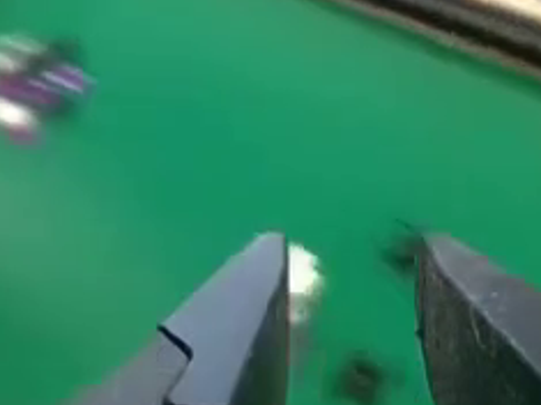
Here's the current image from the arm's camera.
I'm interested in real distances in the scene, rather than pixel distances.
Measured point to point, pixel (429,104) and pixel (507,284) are 317 millimetres apart.
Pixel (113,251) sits 414 millimetres from the camera.
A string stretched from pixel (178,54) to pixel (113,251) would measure 145 millimetres.
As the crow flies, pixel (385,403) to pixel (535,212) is 110 millimetres.
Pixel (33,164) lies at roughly 476 millimetres from the camera.
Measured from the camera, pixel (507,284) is 87 millimetres away.
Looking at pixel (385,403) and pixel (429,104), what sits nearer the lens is pixel (385,403).
